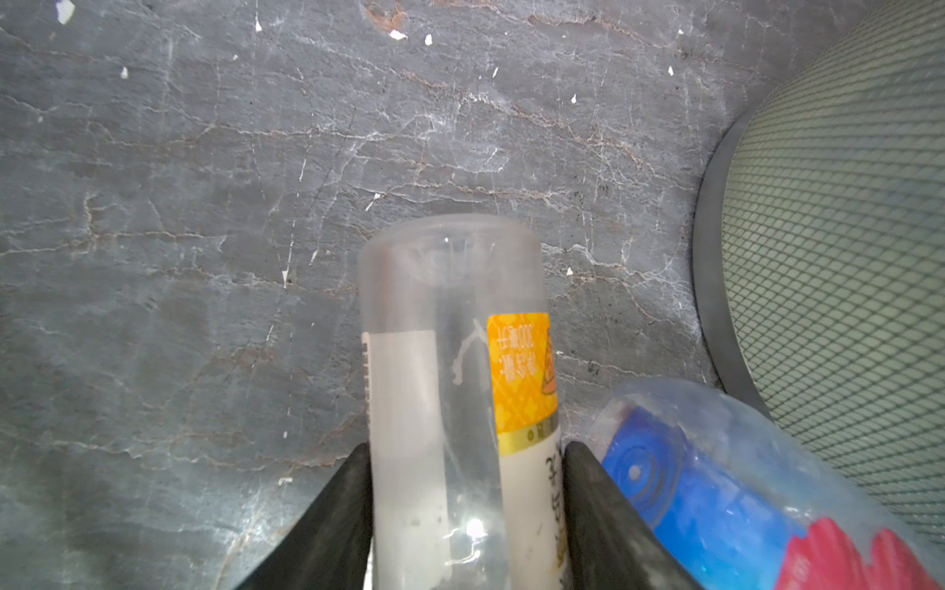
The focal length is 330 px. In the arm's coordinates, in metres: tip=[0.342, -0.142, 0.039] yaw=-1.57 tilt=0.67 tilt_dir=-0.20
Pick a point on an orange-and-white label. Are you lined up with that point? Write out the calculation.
Orange-and-white label: at (523, 379)
Where the gripper would land if lowered vertically: (471, 470)
Error right in the image ≈ 0.007 m
Error up in the image ≈ 0.026 m
Image right, in the arm's axes = (cos(yaw), sin(yaw)) = (cos(-1.57), sin(-1.57)) = (0.001, -1.000)
Image up, in the arm's axes = (-sin(yaw), cos(yaw)) = (1.000, 0.001)
Move = error right × image right + error up × image up = 0.007 × (0.001, -1.000) + 0.026 × (1.000, 0.001) = (0.026, -0.007) m
New position = tip + move = (0.342, -0.142) + (0.026, -0.007) = (0.368, -0.149) m
Length of the move = √(0.026² + (-0.007)²) = 0.027 m
Lined up (within 0.02 m)? 0.027 ≥ 0.02, so no
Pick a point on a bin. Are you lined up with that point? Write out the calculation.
Bin: at (844, 230)
Where the gripper would land if lowered vertically: (471, 470)
Error right in the image ≈ 0.113 m
Error up in the image ≈ 0.064 m
Image right, in the arm's axes = (cos(yaw), sin(yaw)) = (cos(-1.57), sin(-1.57)) = (0.001, -1.000)
Image up, in the arm's axes = (-sin(yaw), cos(yaw)) = (1.000, 0.001)
Move = error right × image right + error up × image up = 0.113 × (0.001, -1.000) + 0.064 × (1.000, 0.001) = (0.064, -0.113) m
New position = tip + move = (0.342, -0.142) + (0.064, -0.113) = (0.406, -0.255) m
Length of the move = √(0.064² + (-0.113)²) = 0.130 m
Lined up (within 0.02 m)? 0.130 ≥ 0.02, so no
